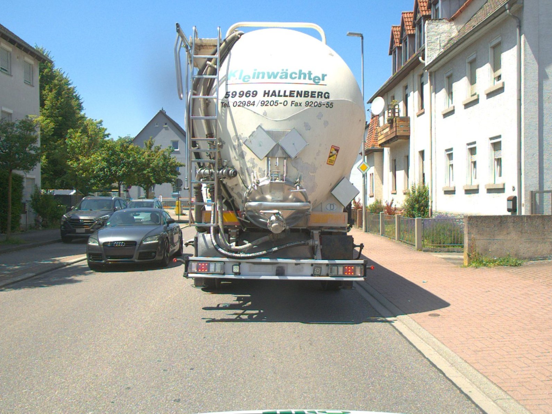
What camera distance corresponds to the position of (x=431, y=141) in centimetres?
2424

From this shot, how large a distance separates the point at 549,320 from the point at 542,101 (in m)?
10.7

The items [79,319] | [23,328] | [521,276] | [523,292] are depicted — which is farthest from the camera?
[521,276]

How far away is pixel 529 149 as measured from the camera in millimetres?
15659

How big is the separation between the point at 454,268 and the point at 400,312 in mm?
4524

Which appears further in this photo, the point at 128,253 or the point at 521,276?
the point at 128,253

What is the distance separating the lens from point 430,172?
24259mm

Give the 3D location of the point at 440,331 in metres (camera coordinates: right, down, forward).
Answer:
(1.92, 1.39, 6.51)

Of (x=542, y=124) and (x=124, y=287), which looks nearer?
(x=124, y=287)

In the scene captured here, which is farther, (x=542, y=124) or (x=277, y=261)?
(x=542, y=124)

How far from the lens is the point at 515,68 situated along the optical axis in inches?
643

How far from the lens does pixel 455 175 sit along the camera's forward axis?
70.7 feet

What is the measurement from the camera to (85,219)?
19828 millimetres

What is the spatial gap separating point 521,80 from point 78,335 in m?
14.0

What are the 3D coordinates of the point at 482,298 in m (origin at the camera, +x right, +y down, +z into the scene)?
(3.08, 1.31, 8.30)

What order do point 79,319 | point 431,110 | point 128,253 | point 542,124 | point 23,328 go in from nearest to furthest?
point 23,328 < point 79,319 < point 128,253 < point 542,124 < point 431,110

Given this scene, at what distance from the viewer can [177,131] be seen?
244ft

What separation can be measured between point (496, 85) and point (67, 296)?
14212 millimetres

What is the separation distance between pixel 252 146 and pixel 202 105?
32.9 inches

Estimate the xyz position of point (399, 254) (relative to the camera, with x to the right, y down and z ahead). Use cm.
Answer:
(333, 123, 1500)

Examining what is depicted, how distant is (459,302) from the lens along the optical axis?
8.07 meters

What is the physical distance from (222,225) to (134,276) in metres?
4.94

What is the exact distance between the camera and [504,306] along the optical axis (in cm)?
767
